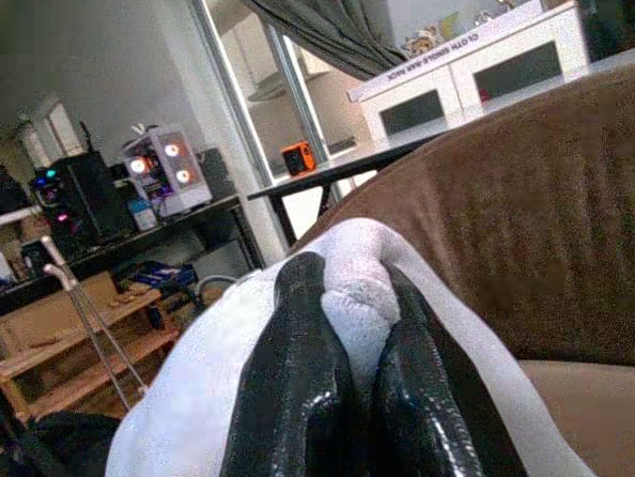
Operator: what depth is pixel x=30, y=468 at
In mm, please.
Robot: 1128 millimetres
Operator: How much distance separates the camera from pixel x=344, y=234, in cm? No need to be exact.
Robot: 10 centimetres
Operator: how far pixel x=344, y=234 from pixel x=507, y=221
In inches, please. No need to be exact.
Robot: 22 inches
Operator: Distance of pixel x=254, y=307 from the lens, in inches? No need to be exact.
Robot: 4 inches
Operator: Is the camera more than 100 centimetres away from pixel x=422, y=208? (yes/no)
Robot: no
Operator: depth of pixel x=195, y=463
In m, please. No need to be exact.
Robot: 0.08 metres
